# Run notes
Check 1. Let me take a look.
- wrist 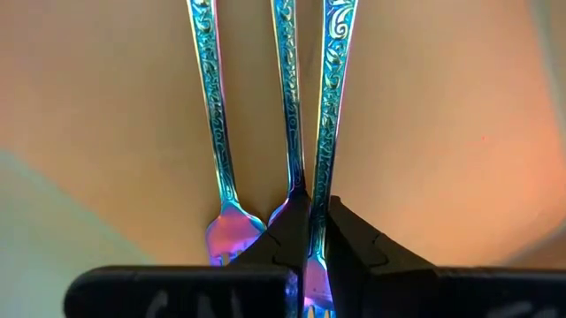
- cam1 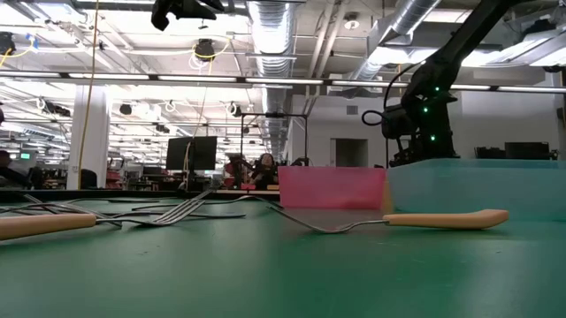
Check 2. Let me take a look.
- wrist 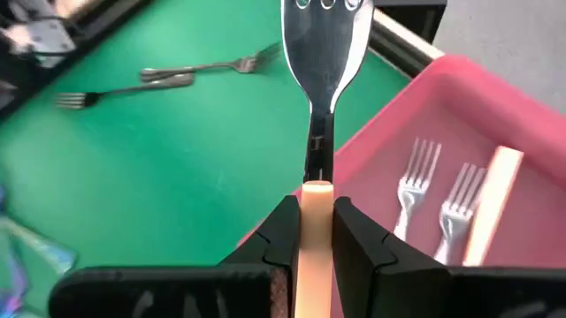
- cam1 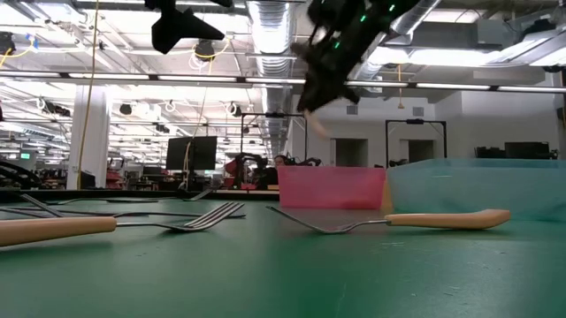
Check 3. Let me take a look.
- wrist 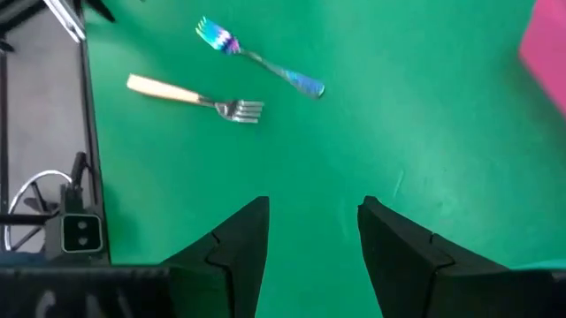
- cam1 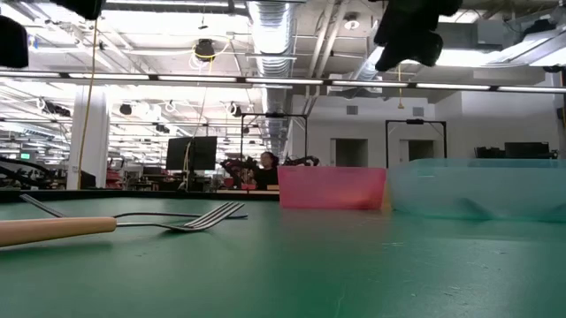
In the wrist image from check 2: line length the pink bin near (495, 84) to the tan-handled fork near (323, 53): 8 in.
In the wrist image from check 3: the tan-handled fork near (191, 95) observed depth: 14 in.
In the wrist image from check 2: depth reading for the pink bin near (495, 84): 9 in.
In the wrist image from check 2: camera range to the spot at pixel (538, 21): 48 in.
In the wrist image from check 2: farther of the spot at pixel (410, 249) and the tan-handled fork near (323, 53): The tan-handled fork near (323, 53).
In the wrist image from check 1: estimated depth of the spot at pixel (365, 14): 3 in.
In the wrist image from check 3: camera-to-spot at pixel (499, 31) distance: 10 in.
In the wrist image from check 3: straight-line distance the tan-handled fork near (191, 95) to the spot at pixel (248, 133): 4 in.
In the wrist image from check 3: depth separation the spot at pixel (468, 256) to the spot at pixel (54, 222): 10 in.
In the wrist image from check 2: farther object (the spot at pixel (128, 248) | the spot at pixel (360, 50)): The spot at pixel (128, 248).
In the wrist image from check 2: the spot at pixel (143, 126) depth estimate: 14 in.
